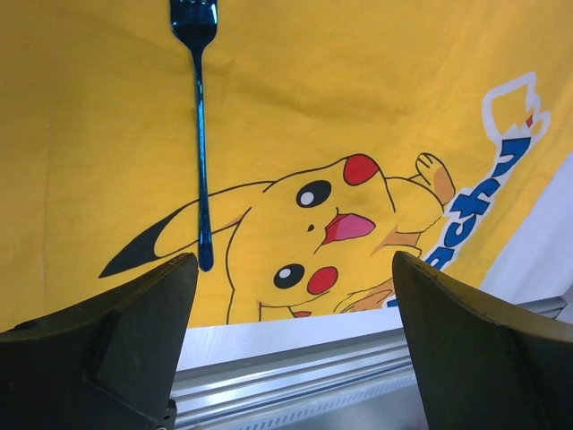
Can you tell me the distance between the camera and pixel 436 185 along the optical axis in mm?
333

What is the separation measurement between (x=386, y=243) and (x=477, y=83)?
0.532 ft

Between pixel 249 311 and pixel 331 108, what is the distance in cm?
19.2

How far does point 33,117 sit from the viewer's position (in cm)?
17.2

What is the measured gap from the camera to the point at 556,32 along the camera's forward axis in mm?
293

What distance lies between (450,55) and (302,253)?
19.3cm

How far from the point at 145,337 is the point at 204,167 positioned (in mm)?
142

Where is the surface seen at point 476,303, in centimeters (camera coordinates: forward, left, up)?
(8.8, -4.7, -2.2)

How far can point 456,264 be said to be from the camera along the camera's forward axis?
439 mm

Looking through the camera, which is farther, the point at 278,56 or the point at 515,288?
the point at 515,288

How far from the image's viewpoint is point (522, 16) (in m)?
0.268

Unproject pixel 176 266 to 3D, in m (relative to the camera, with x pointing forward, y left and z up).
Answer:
(0.124, 0.041, -0.018)

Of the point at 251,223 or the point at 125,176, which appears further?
the point at 251,223

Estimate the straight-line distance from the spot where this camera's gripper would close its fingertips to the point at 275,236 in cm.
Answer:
13.3

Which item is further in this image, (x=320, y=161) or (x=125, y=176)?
(x=320, y=161)

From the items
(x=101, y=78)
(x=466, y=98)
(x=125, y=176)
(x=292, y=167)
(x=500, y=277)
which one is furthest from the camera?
(x=500, y=277)

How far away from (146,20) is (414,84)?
185 millimetres

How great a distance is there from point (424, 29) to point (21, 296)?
0.320 metres

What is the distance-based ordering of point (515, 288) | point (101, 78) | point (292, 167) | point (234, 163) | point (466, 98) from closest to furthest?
1. point (101, 78)
2. point (234, 163)
3. point (292, 167)
4. point (466, 98)
5. point (515, 288)

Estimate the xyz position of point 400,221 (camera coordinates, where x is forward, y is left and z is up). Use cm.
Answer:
(34.1, -10.7, -0.6)

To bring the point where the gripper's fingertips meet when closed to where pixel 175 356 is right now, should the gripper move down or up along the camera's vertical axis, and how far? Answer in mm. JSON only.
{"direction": "down", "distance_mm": 31}

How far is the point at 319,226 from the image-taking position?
0.296m

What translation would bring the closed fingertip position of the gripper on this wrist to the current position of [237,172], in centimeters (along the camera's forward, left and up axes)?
(8.8, 3.7, 4.8)

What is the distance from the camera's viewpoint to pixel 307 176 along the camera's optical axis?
0.860 feet

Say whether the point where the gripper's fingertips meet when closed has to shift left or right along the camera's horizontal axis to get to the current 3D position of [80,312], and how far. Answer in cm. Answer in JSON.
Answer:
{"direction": "left", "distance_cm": 5.2}

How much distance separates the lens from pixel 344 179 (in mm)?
279

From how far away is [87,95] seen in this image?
0.176m
